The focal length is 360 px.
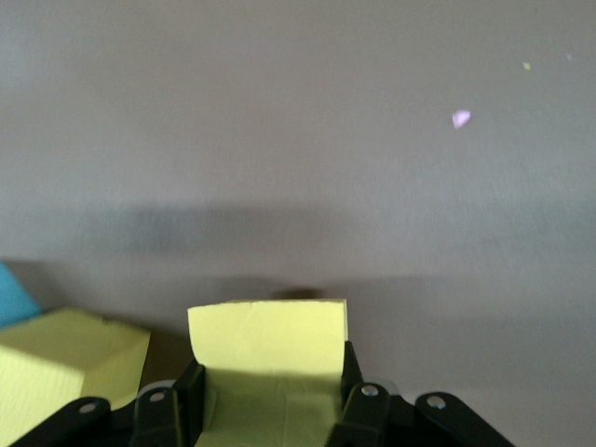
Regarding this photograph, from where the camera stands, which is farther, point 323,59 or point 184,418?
point 323,59

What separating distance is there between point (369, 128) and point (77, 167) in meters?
0.184

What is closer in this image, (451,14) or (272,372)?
(272,372)

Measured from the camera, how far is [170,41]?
22.1cm

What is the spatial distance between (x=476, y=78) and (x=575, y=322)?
0.495 feet

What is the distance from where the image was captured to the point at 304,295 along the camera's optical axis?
0.217 meters

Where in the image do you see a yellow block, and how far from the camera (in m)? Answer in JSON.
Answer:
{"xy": [271, 354], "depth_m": 0.131}

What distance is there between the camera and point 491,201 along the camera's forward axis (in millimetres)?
207

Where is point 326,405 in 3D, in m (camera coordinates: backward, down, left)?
(-0.127, 0.064, -0.009)

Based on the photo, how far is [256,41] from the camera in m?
0.217

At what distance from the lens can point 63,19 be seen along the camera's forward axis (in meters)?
0.227

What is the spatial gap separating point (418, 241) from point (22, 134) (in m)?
0.258

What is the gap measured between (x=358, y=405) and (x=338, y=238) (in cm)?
11.8

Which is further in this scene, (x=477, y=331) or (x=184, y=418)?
(x=477, y=331)

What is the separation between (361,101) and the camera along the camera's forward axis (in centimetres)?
21.2

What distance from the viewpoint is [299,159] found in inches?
8.50

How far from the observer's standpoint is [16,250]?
23.3cm

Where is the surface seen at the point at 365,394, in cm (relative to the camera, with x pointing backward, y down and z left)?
(-11.2, 5.3, -2.0)
